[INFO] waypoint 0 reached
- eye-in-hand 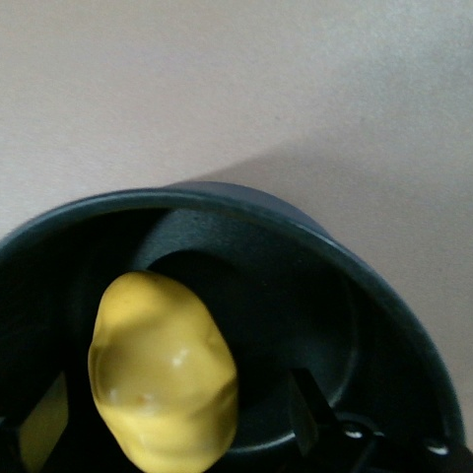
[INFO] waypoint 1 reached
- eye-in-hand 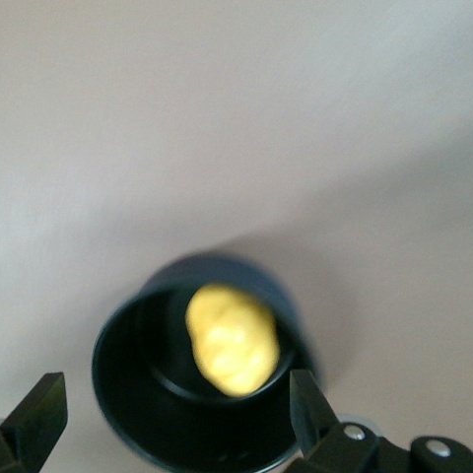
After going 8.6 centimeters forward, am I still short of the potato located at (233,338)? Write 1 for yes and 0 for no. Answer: 1
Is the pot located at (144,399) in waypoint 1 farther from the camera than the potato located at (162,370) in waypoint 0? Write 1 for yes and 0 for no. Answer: 1
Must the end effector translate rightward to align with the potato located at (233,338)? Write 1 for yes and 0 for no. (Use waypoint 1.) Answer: 1
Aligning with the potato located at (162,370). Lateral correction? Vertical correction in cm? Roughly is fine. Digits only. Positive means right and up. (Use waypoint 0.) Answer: [-1, +1]
